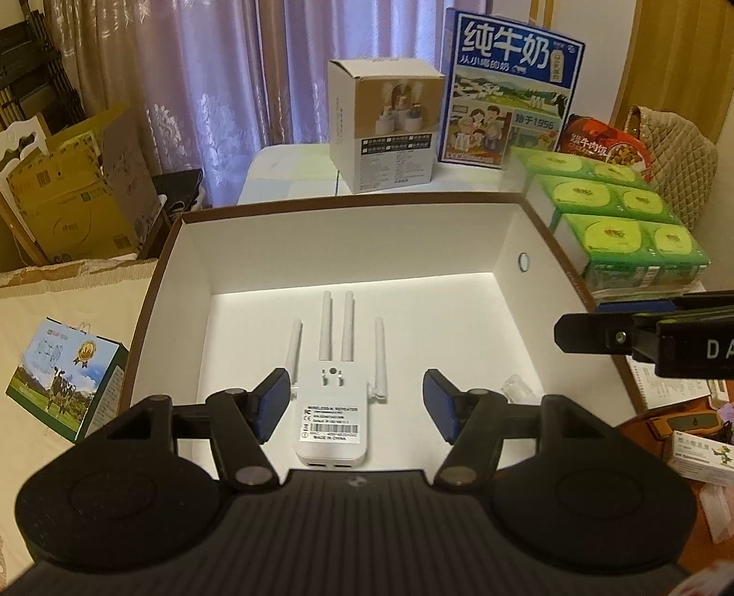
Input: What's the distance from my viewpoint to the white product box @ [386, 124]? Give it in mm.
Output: approximately 434 millimetres
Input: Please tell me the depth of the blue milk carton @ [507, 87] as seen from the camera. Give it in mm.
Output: approximately 461 millimetres
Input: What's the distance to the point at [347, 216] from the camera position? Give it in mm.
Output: approximately 319 millimetres
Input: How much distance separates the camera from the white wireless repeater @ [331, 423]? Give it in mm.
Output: approximately 257 millimetres
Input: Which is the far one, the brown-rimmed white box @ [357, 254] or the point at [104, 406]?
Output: the point at [104, 406]
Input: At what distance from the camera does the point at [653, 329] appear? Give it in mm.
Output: approximately 100 millimetres
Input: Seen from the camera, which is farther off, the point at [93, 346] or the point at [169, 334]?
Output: the point at [93, 346]
